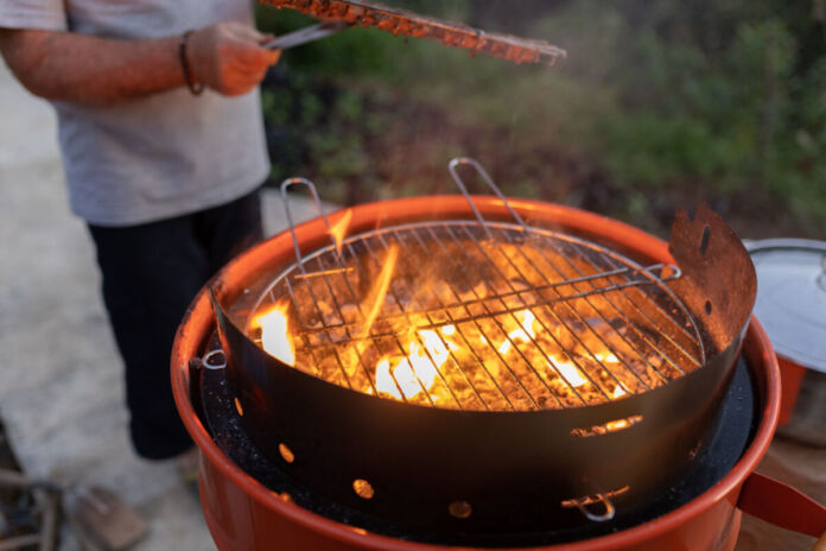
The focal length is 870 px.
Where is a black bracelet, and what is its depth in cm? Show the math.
Pixel: (185, 65)
Edges: (180, 36), (195, 95)
Size in pixels = sqrt((195 - 180)**2 + (95 - 36)**2) = 61 px
True size ~ 8.8 cm
Distance from the camera = focal length * true size / size in pixels = 870 * 8.8 / 61 = 125.5 cm
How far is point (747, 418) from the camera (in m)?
0.999
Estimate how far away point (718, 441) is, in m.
0.971
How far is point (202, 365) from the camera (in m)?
1.030
